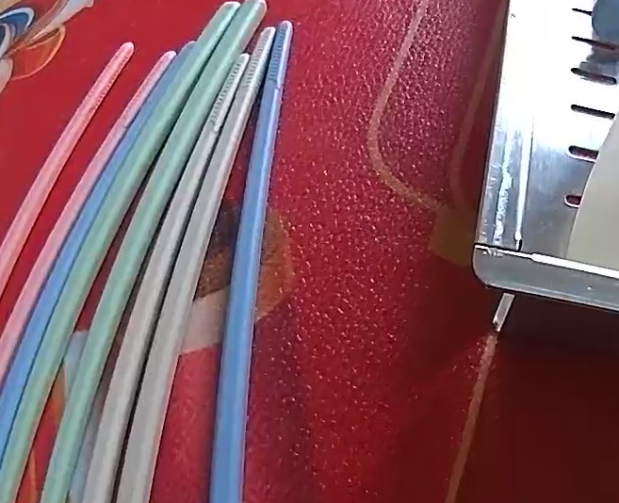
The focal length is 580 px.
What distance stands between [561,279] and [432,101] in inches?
3.38

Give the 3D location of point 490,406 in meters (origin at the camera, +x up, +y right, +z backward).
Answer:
(-0.032, 0.038, -0.116)

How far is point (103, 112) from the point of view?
0.579ft

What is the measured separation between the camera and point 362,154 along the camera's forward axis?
15.1cm

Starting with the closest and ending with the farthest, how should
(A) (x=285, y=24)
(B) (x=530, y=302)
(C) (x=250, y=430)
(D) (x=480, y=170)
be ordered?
(B) (x=530, y=302) < (C) (x=250, y=430) < (D) (x=480, y=170) < (A) (x=285, y=24)

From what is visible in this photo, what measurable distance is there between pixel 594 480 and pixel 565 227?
60mm

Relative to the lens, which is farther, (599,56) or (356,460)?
(599,56)

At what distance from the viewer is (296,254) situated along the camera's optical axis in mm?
140

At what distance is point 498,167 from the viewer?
9.5cm

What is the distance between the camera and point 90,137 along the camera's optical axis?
0.172 meters

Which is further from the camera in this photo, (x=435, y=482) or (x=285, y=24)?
(x=285, y=24)

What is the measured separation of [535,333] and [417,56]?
93 mm

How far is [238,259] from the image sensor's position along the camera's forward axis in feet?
0.447

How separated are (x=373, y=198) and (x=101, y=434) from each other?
8.5cm

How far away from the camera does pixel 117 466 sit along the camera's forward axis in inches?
4.72

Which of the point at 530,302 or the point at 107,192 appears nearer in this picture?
the point at 530,302

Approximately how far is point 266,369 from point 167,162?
0.063 metres

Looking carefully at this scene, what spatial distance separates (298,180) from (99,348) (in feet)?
0.211

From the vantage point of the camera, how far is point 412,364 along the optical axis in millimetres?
123

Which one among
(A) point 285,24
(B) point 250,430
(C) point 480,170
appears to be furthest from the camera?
(A) point 285,24

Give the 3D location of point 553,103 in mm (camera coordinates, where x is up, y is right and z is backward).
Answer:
(44, 66, -149)

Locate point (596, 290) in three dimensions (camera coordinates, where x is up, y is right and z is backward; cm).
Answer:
(-0.5, 4.4, -8.3)

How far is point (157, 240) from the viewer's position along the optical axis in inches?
5.65
